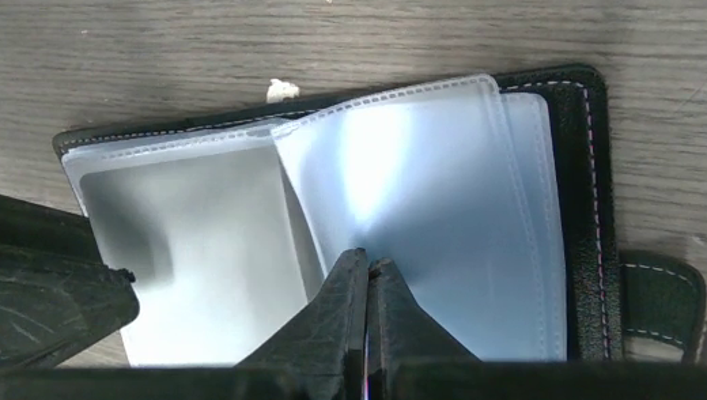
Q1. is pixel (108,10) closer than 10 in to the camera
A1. yep

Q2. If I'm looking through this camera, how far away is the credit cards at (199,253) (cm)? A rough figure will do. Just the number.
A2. 17

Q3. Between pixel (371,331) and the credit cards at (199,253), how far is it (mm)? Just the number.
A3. 86

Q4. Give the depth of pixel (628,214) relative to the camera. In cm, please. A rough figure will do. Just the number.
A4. 12

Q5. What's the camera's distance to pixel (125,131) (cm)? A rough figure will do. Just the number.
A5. 17

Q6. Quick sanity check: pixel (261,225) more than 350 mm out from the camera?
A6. nope

